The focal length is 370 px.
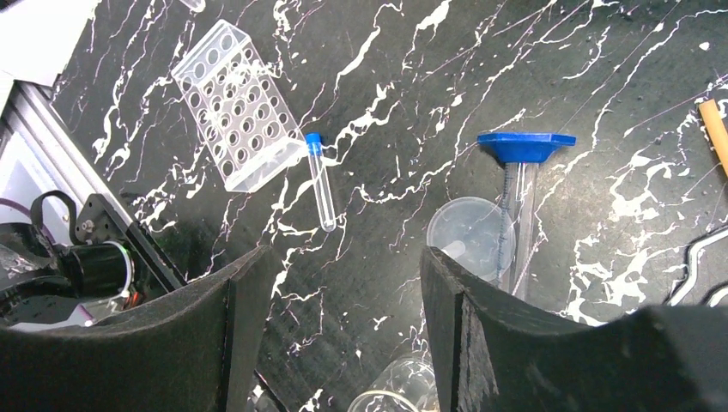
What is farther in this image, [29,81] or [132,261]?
[29,81]

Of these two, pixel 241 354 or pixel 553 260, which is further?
pixel 553 260

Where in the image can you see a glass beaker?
[403, 387]

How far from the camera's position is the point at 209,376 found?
86mm

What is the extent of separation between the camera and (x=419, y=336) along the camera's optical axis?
0.293 m

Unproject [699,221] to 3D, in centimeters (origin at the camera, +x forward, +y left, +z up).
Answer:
(22.2, -20.2, -0.7)

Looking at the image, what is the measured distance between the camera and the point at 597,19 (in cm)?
24.2

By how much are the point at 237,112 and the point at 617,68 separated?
1.019ft

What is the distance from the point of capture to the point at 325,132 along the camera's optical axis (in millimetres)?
323

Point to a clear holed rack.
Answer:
(239, 107)

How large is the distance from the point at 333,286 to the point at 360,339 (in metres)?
0.050

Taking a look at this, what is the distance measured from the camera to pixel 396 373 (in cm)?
29.8

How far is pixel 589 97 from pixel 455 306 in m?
0.220

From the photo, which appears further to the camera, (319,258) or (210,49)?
(210,49)

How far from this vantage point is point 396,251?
0.299 m

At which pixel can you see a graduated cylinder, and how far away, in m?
(518, 189), 0.250 m

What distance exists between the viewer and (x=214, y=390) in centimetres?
8.9

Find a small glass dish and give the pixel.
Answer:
(470,236)

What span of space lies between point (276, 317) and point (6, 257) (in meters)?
0.230

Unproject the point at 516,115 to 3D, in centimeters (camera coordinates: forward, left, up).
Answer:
(26.2, -10.7, 6.7)

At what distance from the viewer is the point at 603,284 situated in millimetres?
242
